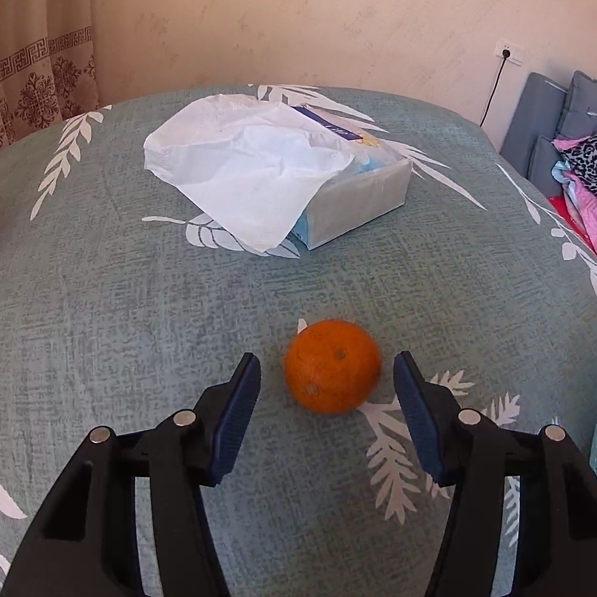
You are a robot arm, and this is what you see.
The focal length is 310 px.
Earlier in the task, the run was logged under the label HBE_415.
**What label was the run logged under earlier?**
HBE_415

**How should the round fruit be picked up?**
Close the jaws gently on both sides so the skin isn't bruised and it doesn't roll away.

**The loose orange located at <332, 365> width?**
About 0.039 m.

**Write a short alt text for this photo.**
A black gripper reaches toward an orange fruit on a leaf-print tablecloth, with a tissue box behind it.

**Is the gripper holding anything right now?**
No, its jaws are open

